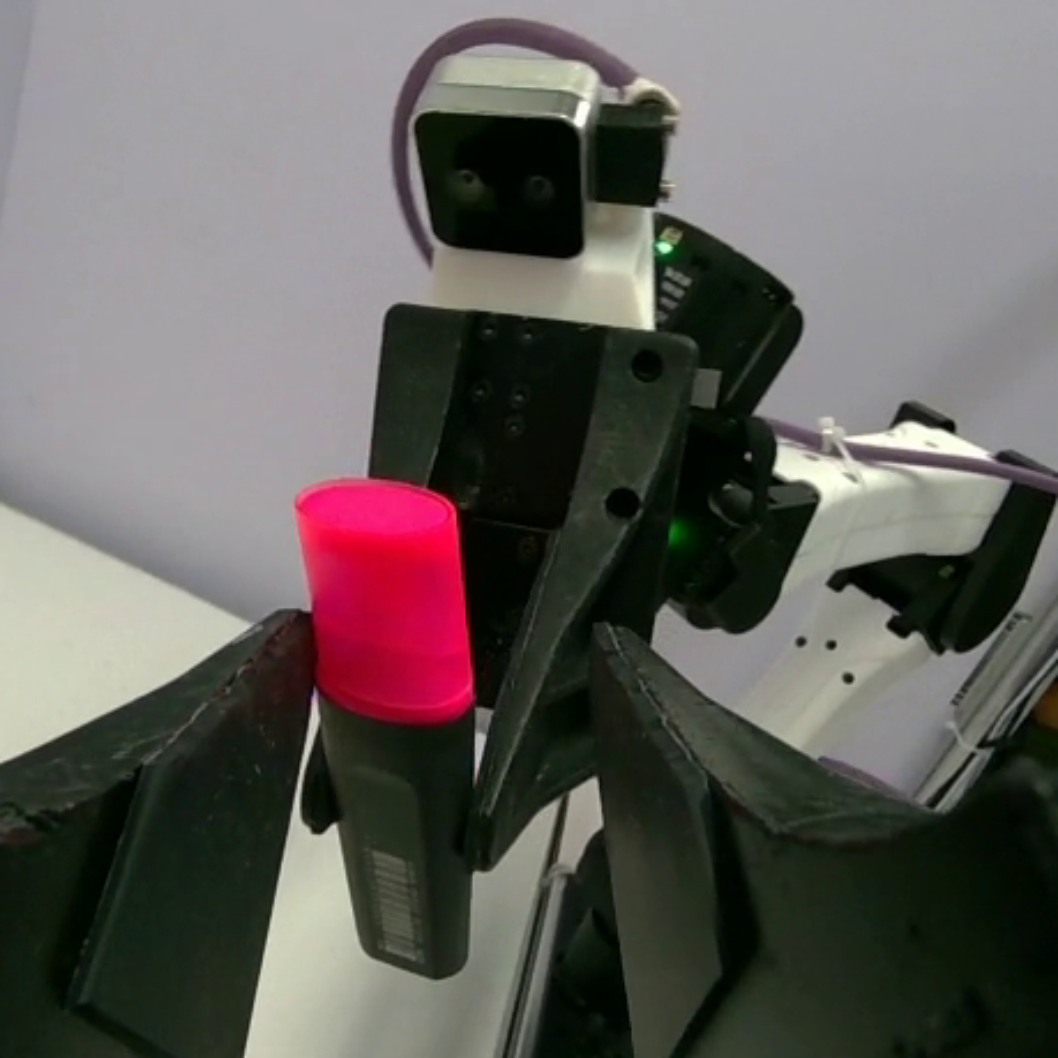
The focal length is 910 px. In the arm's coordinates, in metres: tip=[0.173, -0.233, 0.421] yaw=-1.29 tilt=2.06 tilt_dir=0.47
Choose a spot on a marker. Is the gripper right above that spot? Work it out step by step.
Marker: pixel (379, 540)
Spot straight below the gripper: (379, 816)
Offset right in the image ≈ -0.015 m
Offset up in the image ≈ -0.016 m, ignoring height (the point only appears above the landing spot because of the viewpoint)
Image right, in the arm's axes = (cos(yaw), sin(yaw)) = (cos(-1.29), sin(-1.29)) = (0.277, -0.961)
Image up, in the arm's axes = (-sin(yaw), cos(yaw)) = (0.961, 0.277)
Move = offset right × image right + offset up × image up = -0.015 × (0.277, -0.961) + (-0.016) × (0.961, 0.277) = (-0.020, 0.010) m
Goal = tip + move = (0.173, -0.233) + (-0.020, 0.010) = (0.153, -0.223) m
Length of the move = √((-0.020)² + 0.010²) = 0.022 m
Lined up (within 0.02 m)? 0.022 ≥ 0.02, so no
